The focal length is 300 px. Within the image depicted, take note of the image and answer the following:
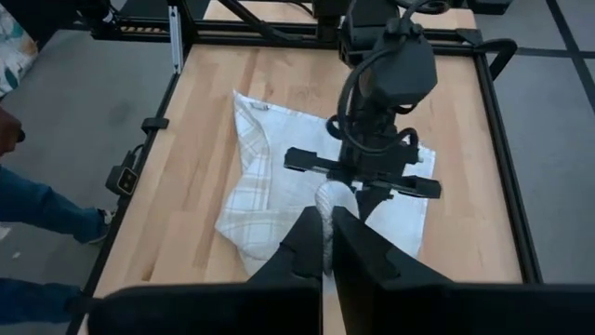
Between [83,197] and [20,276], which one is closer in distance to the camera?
[20,276]

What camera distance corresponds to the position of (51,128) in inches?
69.98

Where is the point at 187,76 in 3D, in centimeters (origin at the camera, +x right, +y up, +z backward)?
(-27.5, 22.9, -75.1)

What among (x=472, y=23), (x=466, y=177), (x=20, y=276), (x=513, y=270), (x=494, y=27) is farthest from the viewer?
(x=494, y=27)

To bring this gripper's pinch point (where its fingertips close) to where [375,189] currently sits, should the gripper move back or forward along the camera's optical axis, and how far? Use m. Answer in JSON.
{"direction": "forward", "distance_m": 0.239}

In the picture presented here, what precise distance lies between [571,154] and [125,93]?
2.639 m

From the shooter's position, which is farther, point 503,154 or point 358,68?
point 503,154

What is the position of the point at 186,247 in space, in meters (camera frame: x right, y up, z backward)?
(-0.201, -0.145, -0.544)

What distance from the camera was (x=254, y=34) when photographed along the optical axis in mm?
794

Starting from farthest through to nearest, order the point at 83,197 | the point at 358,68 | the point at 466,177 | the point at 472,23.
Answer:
the point at 83,197, the point at 472,23, the point at 466,177, the point at 358,68

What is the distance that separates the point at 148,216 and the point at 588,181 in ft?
6.723

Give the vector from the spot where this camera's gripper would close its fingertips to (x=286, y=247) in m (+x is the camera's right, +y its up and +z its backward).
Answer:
(-0.013, -0.001, 0.035)

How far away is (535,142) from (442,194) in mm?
1530

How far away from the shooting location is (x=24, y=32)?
1969 mm

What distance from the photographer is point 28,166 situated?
5.424 feet

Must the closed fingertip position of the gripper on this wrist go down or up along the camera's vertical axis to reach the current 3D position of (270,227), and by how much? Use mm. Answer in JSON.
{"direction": "down", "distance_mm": 91}

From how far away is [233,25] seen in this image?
80.2cm

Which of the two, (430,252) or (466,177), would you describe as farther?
(466,177)

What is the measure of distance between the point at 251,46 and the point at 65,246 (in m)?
1.363

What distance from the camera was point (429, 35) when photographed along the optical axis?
77.9 centimetres

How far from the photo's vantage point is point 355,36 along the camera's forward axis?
354mm

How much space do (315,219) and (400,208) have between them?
1.682ft

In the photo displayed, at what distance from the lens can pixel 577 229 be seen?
4.692 ft

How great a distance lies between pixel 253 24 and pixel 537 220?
1592mm

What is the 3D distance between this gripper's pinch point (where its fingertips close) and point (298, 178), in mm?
492

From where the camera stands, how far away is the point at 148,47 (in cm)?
210.9

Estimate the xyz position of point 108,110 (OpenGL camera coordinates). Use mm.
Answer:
(-1163, 355, -1836)
